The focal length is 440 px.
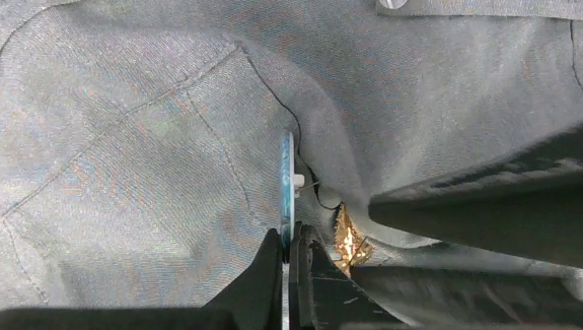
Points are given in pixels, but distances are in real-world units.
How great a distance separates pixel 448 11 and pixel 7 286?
221mm

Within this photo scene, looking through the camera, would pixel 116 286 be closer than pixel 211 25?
No

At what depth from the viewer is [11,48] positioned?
145 millimetres

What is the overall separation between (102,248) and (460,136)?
157 millimetres

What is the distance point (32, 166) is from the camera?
174 mm

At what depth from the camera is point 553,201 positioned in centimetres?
8.8

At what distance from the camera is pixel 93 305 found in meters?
0.192

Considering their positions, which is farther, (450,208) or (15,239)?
(15,239)

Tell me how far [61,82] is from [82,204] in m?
0.051

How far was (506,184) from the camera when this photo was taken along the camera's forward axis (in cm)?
9.2

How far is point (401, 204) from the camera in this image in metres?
0.116

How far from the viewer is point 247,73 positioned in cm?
14.9

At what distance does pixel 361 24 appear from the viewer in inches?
6.66

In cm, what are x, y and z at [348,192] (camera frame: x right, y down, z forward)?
(2.2, 1.1, 16.7)

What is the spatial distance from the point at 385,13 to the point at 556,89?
0.266 ft

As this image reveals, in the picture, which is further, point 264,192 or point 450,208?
point 264,192

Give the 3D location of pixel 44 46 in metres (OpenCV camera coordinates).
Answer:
(-0.079, -0.038, 0.141)

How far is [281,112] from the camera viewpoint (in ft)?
0.511

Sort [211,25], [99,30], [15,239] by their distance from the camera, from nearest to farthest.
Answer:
[99,30] < [211,25] < [15,239]

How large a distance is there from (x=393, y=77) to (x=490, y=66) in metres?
0.041

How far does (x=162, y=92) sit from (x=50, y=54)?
0.037 metres

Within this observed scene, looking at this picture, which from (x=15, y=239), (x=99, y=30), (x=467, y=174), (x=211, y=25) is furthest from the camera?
(x=15, y=239)

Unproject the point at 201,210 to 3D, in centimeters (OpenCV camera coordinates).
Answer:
(-3.6, 1.8, 17.4)
